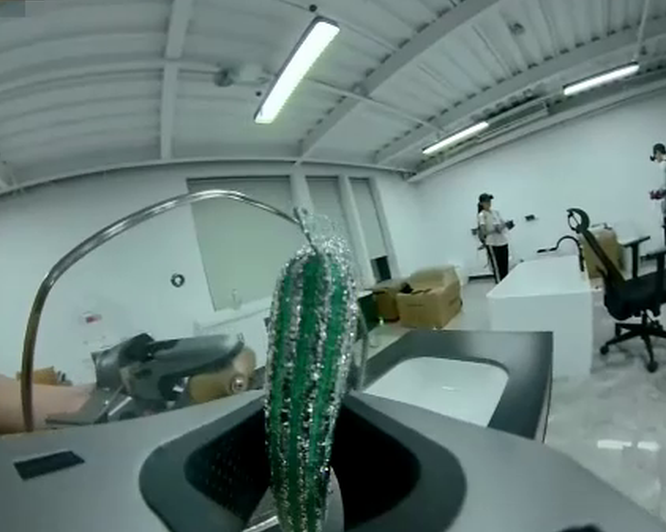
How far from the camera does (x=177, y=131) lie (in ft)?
7.255

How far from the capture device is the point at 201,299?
8.477 feet

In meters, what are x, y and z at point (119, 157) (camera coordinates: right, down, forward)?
(-2.448, -1.305, 2.002)

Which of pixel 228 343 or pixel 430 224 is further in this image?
pixel 430 224

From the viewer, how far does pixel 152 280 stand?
7.401 ft

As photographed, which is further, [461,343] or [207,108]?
[207,108]

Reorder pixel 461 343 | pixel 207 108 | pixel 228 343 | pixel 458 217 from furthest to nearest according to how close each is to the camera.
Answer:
1. pixel 458 217
2. pixel 207 108
3. pixel 461 343
4. pixel 228 343

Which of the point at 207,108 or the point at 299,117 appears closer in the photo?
the point at 207,108

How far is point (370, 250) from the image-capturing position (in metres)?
4.712

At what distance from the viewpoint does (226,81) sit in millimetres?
1390

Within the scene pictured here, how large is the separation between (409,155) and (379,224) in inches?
64.21

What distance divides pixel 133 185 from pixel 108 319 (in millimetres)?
1597

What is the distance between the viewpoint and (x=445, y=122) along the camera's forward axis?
3.372 metres

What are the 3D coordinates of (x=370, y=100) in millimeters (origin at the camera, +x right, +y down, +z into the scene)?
(442, -1844, 2358)

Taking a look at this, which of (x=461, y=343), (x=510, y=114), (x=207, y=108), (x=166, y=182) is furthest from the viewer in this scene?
(x=510, y=114)

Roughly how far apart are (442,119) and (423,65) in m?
1.408

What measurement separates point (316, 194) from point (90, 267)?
340.1 cm

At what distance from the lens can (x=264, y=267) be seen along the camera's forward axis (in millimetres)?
3236

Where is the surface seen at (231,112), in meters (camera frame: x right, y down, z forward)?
(-1.111, -1.743, 2.272)

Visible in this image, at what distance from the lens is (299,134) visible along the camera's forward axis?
3186 millimetres

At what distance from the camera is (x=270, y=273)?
3.287m

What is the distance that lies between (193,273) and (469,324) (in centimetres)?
344.8

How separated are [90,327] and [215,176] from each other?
7.894 feet
